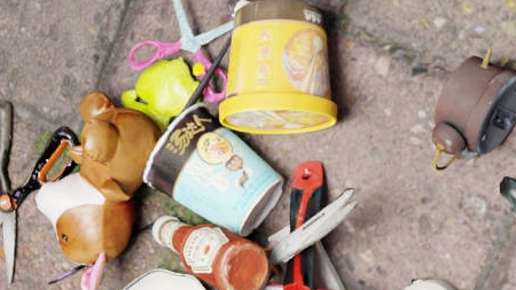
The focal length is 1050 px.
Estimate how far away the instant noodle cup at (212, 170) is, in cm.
111.0
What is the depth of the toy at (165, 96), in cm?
117.8
